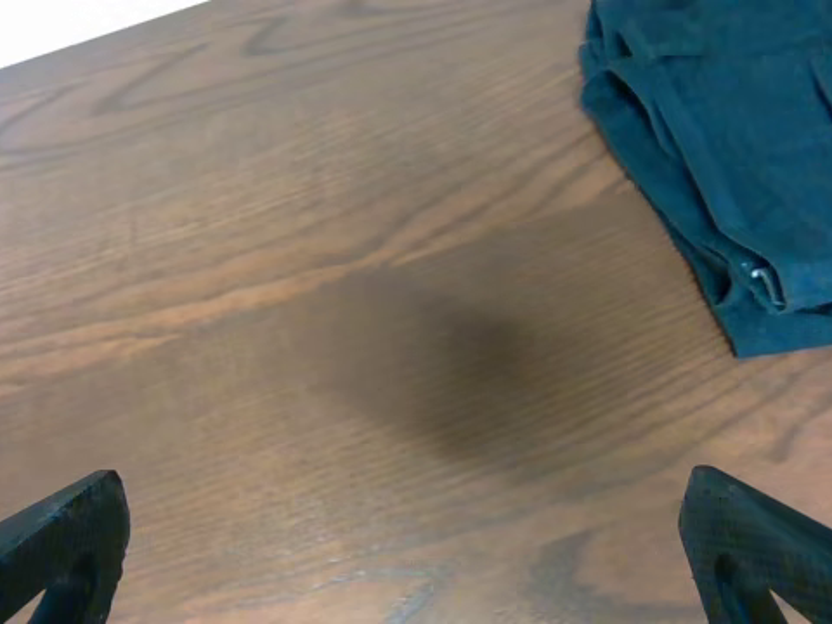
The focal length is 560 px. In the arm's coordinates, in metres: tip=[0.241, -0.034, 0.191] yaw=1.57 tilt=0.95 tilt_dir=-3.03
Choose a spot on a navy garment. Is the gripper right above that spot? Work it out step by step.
Navy garment: at (773, 104)
Where the gripper would land: (465, 585)
Gap right in the image ≈ 0.203 m
Gap up in the image ≈ 0.261 m
Image right, in the arm's axes = (cos(yaw), sin(yaw)) = (cos(1.57), sin(1.57)) = (0.001, 1.000)
Image up, in the arm's axes = (-sin(yaw), cos(yaw)) = (-1.000, 0.001)
Move = gap right · image right + gap up · image up = 0.203 · (0.001, 1.000) + 0.261 · (-1.000, 0.001) = (-0.261, 0.203) m
New position = tip + move = (0.241, -0.034) + (-0.261, 0.203) = (-0.020, 0.169) m
Length of the move = √((-0.261)² + 0.203²) = 0.331 m
Lined up (within 0.02 m)? 0.331 ≥ 0.02, so no
